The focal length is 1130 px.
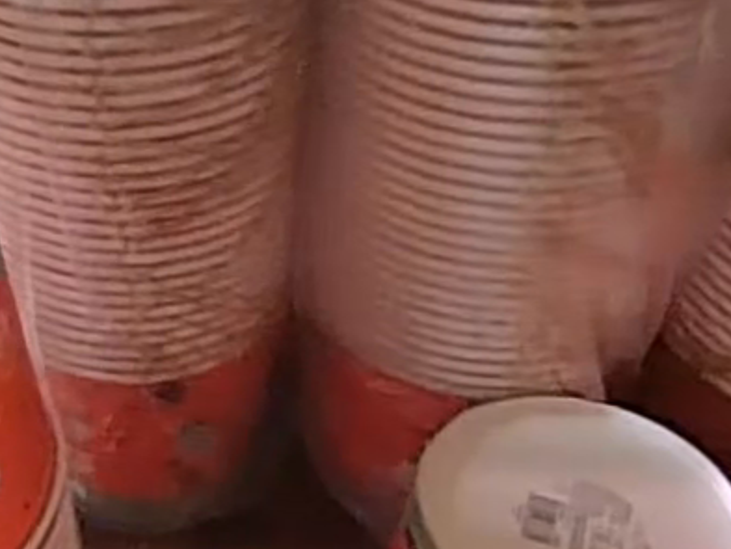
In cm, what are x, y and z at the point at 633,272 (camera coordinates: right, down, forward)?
(10.4, 0.0, 50.5)

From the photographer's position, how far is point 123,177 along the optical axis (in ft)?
1.540

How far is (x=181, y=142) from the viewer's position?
472mm

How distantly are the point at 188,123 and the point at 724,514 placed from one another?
276mm

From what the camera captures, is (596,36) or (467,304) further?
(467,304)

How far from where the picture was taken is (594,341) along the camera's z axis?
20.56 inches

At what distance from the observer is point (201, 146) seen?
0.477 meters

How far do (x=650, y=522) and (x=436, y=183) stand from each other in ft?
0.559

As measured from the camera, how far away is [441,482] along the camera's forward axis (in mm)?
510

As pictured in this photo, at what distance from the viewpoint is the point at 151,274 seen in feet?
1.656

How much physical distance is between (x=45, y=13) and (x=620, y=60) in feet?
0.680

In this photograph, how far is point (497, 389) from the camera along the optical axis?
54.5 cm

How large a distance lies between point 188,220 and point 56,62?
0.322 feet

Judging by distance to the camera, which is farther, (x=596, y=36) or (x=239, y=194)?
(x=239, y=194)

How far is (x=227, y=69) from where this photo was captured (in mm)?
458

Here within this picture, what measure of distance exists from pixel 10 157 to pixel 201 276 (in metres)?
0.104

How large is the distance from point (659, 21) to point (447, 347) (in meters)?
0.164

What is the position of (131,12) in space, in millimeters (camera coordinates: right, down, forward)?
(-88, -99, 423)

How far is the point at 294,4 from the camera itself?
46.8 centimetres

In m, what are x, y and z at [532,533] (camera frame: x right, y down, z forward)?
(0.067, 0.110, 0.504)
